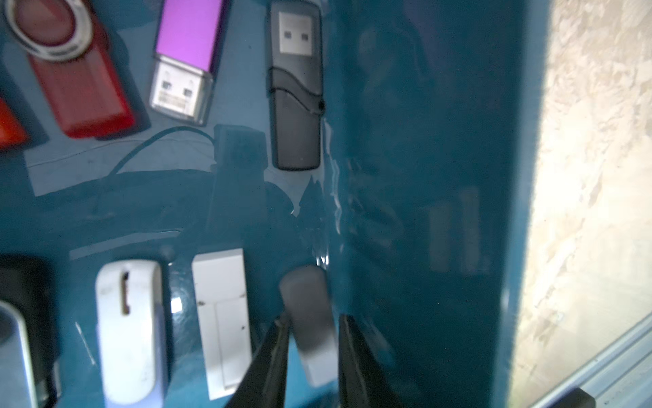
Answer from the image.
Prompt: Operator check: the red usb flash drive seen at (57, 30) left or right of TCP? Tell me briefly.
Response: Looks like left.

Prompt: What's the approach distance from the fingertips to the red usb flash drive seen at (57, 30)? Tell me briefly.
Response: About 1.1 cm.

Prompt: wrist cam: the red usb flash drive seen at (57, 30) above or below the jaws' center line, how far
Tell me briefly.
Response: Should be 9.8 cm up.

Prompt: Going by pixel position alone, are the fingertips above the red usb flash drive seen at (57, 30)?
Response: No.

